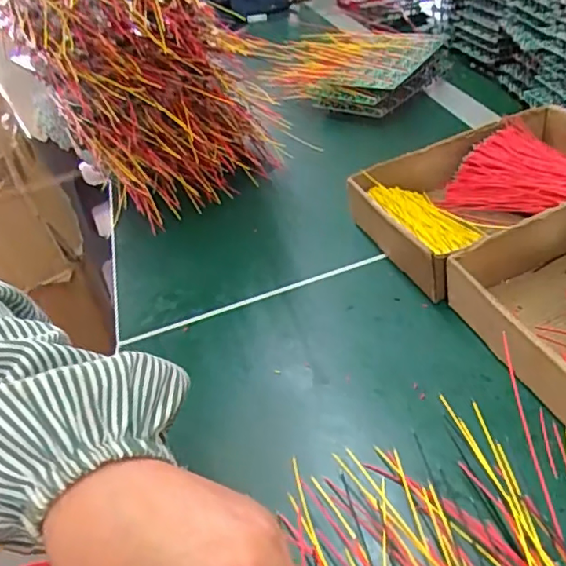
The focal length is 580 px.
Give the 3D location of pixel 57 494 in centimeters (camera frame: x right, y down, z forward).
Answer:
(-8.1, 7.8, 22.6)

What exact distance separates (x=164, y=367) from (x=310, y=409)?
0.133 meters

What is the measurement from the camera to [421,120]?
2.267 ft

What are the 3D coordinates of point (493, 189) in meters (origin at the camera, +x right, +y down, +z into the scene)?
(0.188, -0.083, 0.494)

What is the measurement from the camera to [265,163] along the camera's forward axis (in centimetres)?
63.7

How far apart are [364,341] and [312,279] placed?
84mm

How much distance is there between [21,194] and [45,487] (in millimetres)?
804

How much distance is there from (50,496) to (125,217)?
40.5 cm

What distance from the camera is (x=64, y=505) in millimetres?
223

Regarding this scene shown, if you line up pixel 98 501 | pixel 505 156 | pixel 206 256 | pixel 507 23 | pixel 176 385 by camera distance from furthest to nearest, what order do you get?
pixel 507 23 → pixel 206 256 → pixel 505 156 → pixel 176 385 → pixel 98 501

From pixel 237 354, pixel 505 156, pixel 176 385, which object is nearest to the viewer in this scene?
pixel 176 385

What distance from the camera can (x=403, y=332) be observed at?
0.409 metres

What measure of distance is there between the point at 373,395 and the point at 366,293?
10.2 centimetres

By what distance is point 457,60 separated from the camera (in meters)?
0.829

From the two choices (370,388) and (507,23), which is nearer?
(370,388)

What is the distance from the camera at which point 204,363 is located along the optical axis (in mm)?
430

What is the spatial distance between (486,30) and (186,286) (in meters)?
0.539

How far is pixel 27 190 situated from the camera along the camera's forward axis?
94.4 cm

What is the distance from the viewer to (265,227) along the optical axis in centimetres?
57.2

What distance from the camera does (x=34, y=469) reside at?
0.232m

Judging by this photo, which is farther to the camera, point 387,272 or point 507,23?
point 507,23

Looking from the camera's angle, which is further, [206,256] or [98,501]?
[206,256]

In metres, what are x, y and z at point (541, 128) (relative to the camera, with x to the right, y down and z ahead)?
(0.254, -0.152, 0.539)
